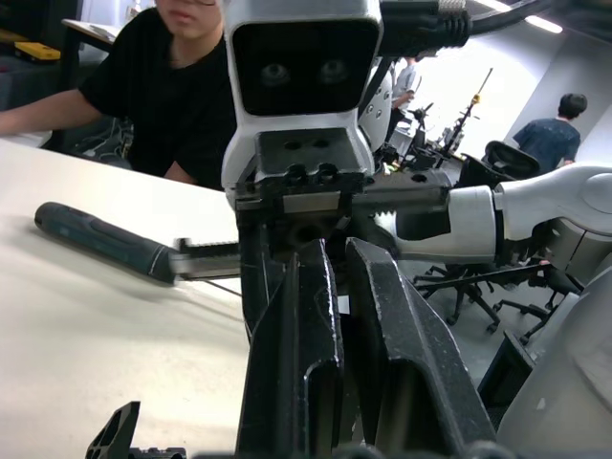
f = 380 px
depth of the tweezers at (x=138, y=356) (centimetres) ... not visible
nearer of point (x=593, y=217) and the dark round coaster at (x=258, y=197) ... not found
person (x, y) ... (x=182, y=85)
